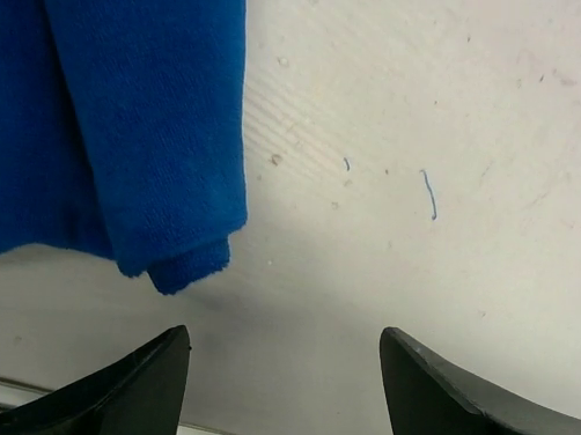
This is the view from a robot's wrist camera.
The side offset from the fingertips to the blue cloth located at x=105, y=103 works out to 1.7 in to the left.
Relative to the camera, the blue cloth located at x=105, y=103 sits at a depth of 4.2 in.
